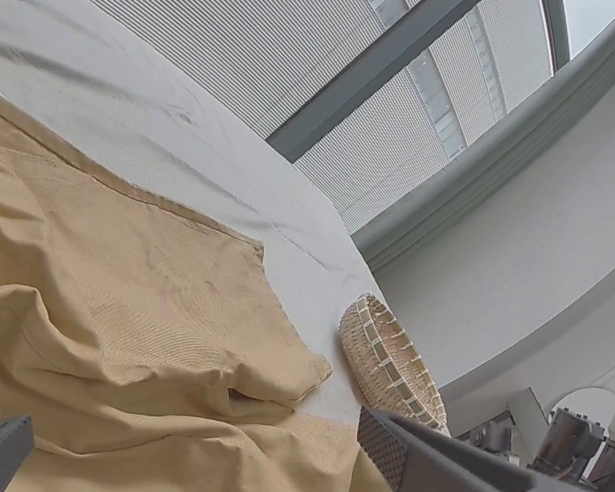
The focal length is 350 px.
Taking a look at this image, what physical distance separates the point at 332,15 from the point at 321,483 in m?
1.455

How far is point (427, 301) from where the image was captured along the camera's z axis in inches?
80.27

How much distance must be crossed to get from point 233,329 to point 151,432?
0.187 m

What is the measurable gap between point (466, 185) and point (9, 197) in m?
2.078

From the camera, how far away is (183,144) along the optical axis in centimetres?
54.4

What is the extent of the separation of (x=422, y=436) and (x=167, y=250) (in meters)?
0.307

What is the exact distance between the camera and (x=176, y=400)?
0.202 metres

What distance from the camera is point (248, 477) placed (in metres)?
0.222

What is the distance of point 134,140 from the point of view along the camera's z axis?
0.411 meters

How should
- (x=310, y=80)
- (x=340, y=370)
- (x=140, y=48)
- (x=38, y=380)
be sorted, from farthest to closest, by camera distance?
(x=310, y=80), (x=140, y=48), (x=340, y=370), (x=38, y=380)

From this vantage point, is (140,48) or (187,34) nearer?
(140,48)

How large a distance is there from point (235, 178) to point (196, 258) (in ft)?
1.042

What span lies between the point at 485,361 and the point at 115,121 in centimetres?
205.1

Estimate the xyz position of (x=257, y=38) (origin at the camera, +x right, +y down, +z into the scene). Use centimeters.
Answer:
(-14.2, -76.3, 117.2)

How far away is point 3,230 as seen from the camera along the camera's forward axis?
117 mm

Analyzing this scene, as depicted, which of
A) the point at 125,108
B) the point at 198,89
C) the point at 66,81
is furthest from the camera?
the point at 198,89

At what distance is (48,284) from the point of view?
128 mm

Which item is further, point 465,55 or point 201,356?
point 465,55

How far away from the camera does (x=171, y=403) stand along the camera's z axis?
0.198 metres

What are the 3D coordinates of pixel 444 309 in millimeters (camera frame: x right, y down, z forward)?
(777, 347, 1991)

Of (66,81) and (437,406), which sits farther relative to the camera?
(437,406)

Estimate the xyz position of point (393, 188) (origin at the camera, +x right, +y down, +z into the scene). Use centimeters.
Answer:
(47.2, -30.5, 193.5)

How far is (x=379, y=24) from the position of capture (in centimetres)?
135.9
